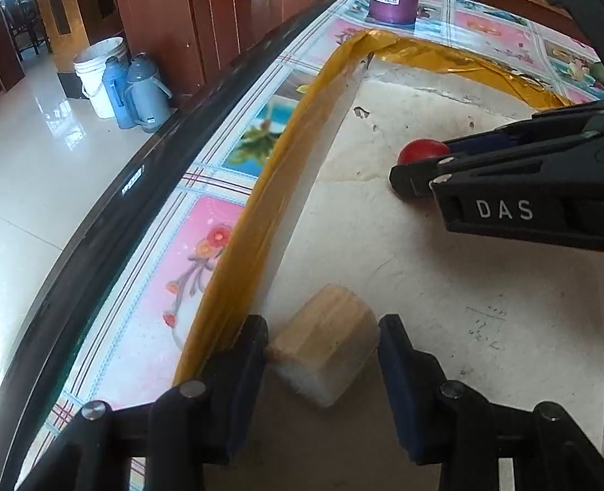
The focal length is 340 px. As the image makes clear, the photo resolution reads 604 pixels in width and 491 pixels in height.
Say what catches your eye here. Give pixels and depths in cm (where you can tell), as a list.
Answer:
- tan wooden block (326, 347): 10.0 cm
- red fruit (417, 150)

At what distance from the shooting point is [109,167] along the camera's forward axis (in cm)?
132.3

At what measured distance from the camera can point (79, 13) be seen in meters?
1.191

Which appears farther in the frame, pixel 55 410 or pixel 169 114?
pixel 169 114

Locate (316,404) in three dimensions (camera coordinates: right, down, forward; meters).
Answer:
(0.005, 0.061, 0.121)

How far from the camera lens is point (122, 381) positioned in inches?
5.01

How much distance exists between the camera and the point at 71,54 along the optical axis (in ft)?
4.702

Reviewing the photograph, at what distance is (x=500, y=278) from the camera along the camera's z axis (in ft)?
0.496

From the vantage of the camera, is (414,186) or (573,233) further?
(414,186)

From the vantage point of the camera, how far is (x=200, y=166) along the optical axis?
0.645 feet

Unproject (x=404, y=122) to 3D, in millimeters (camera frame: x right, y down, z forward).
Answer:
(70, -84, 216)

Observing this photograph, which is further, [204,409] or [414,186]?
[414,186]

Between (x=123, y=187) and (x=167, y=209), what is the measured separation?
0.039m

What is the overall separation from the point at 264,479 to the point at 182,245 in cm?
11.6

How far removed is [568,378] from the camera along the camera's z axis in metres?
0.118

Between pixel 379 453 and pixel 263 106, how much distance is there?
0.221 meters

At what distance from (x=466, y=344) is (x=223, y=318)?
0.338 feet

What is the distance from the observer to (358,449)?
11.2 centimetres
